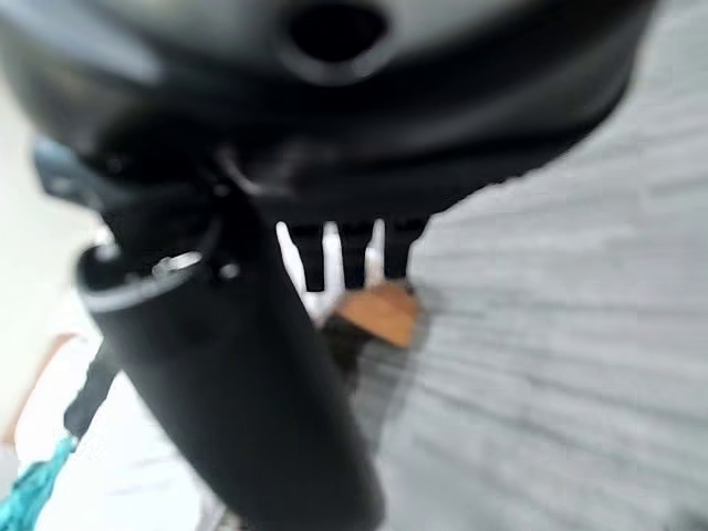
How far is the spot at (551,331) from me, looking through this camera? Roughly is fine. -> 74 centimetres
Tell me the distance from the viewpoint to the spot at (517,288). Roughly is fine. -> 86 centimetres
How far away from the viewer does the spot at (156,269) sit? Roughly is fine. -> 7 centimetres
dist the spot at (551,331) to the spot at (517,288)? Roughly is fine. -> 15 centimetres
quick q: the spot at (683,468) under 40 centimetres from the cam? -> nope
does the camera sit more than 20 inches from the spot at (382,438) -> yep
